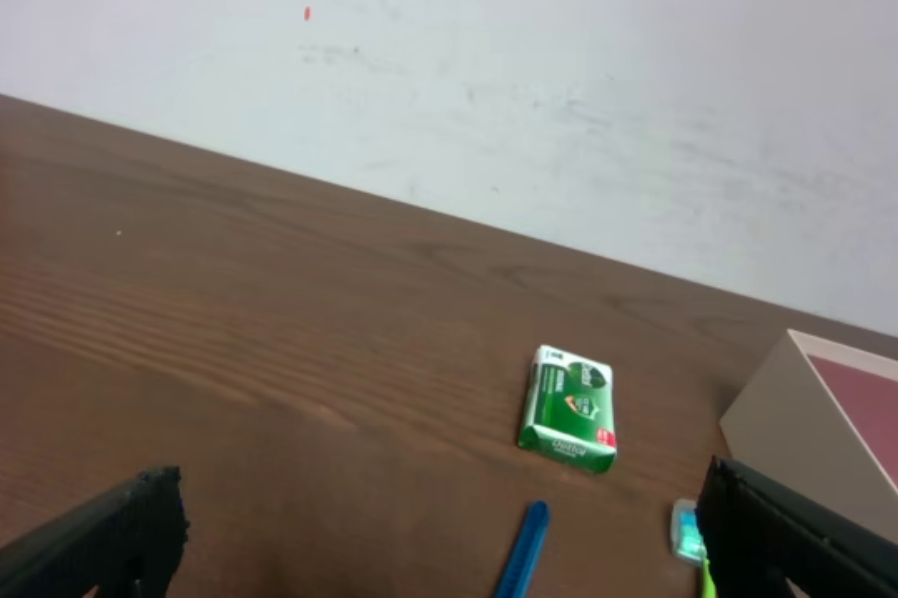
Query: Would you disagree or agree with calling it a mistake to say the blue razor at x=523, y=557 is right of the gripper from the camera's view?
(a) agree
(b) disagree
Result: (b) disagree
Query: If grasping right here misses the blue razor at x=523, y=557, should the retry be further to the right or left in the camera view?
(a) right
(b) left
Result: (a) right
